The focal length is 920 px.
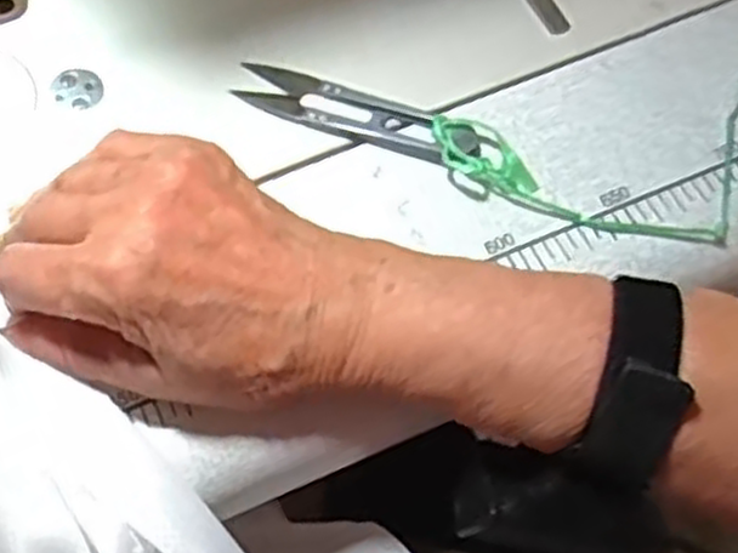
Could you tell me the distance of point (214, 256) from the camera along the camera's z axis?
0.926 feet

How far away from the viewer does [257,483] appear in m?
0.323

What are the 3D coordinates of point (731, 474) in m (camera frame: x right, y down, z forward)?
(0.107, 0.059, 0.295)

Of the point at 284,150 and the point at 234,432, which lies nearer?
the point at 234,432

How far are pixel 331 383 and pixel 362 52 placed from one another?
156 mm

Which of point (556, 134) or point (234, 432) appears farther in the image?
point (556, 134)

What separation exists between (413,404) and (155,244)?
99 mm

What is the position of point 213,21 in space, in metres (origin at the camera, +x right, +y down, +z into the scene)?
(-0.067, -0.109, 0.384)

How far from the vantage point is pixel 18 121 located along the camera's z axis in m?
0.361

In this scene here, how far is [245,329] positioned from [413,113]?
0.128 meters

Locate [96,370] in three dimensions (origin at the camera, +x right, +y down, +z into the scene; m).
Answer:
(-0.091, 0.031, 0.297)

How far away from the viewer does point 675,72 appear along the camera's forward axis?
38.9 centimetres

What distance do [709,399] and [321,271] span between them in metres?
0.123

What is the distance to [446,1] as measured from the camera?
399mm

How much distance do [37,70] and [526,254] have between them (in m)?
0.213

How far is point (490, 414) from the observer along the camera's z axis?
302 millimetres

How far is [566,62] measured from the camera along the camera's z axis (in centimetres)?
39.2

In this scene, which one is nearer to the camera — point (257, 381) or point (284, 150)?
point (257, 381)

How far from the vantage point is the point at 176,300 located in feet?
0.904

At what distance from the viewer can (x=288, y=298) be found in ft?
0.954

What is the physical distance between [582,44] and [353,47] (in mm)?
94
